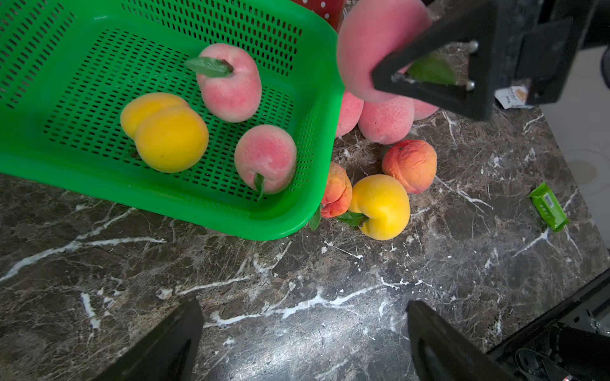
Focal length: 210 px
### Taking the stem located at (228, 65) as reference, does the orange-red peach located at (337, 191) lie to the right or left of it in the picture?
right

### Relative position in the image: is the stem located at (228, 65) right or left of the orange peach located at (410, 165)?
left

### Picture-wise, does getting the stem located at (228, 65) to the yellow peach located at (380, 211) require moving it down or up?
down

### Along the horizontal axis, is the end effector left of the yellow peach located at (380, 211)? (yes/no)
yes

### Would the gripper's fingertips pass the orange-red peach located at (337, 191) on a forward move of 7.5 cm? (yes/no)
no

